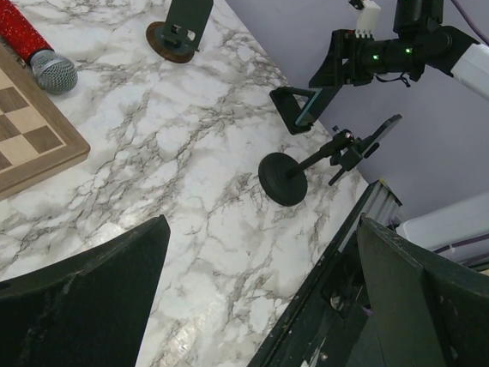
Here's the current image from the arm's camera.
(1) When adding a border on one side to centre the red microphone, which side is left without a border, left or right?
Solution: right
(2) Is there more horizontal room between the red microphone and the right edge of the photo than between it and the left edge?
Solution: yes
